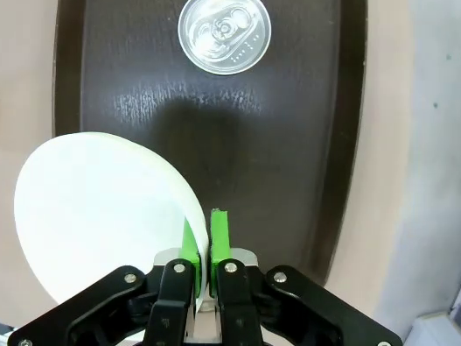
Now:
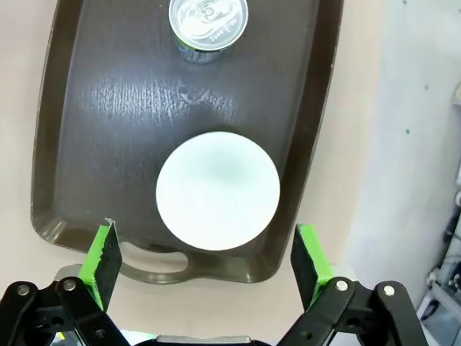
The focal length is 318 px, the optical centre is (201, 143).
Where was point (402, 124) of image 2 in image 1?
[432, 98]
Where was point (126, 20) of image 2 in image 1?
[133, 40]
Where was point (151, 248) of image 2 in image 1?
hidden
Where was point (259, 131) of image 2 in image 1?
[293, 142]
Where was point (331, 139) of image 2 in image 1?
[371, 140]
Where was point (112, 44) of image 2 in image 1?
[122, 67]
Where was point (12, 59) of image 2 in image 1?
[19, 96]
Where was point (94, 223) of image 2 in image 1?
hidden
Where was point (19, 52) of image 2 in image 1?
[25, 88]
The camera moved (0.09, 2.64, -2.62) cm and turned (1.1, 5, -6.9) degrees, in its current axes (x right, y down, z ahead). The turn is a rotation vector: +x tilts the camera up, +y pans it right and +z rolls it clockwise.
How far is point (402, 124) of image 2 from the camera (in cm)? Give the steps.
In image 1: (432, 98)
Lens distortion: too large to triangulate
Depth by eye ≈ 123.6 cm
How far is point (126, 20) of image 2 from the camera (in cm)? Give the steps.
In image 1: (133, 40)
Lens distortion: too large to triangulate
Depth by eye ≈ 30.8 cm
